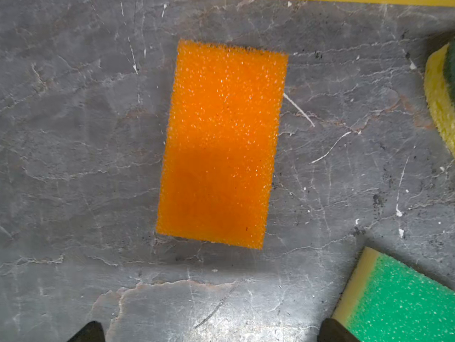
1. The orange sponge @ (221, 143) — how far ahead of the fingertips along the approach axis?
8.5 cm or so.
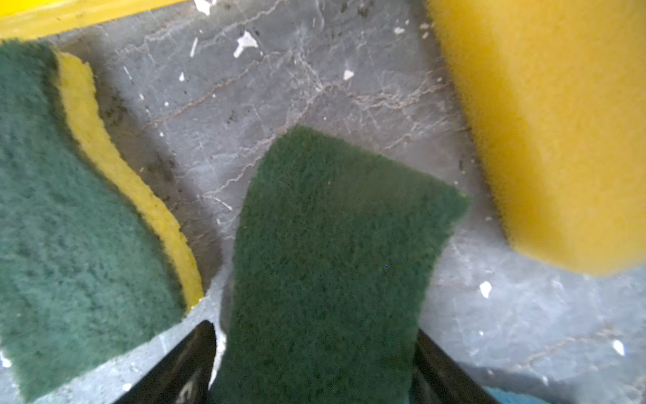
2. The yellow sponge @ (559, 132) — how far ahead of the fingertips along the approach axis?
0.9 cm or so.
